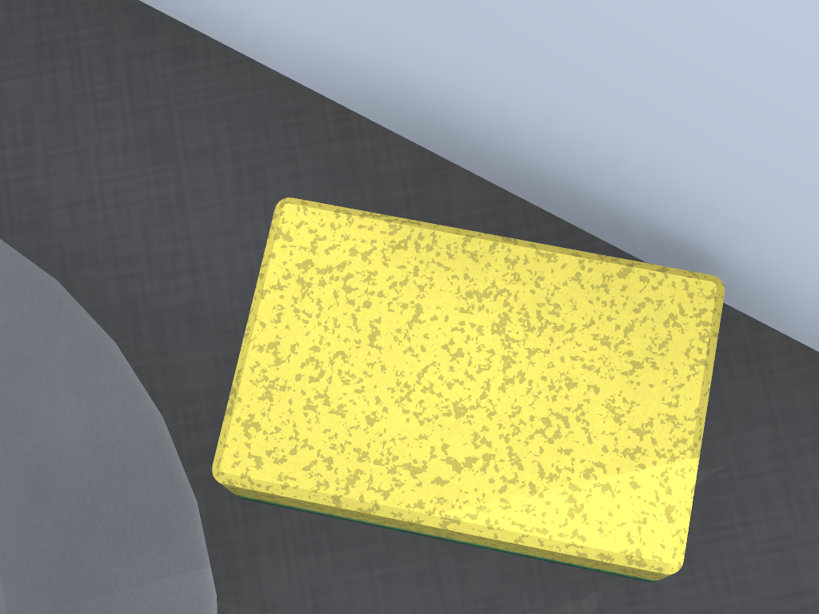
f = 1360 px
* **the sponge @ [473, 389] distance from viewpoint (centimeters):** 26.9
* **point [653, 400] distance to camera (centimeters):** 26.8
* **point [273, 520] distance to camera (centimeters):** 29.2
